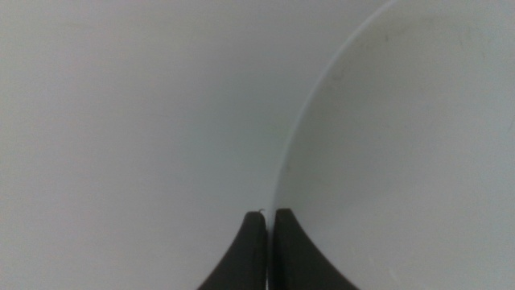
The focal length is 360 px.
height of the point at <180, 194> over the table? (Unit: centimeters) 0.0
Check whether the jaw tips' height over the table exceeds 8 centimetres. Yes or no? yes
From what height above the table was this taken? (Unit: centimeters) 24.0
